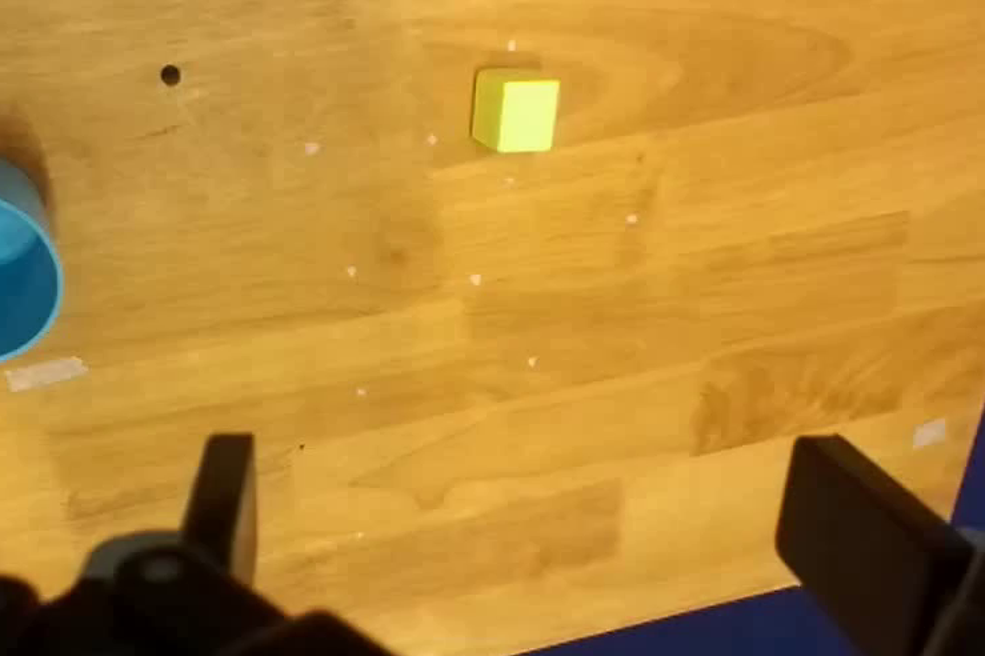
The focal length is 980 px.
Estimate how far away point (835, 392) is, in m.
0.657
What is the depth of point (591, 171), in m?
0.533
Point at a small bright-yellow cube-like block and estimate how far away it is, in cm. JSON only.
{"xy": [531, 115], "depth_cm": 49.2}
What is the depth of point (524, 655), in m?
0.720
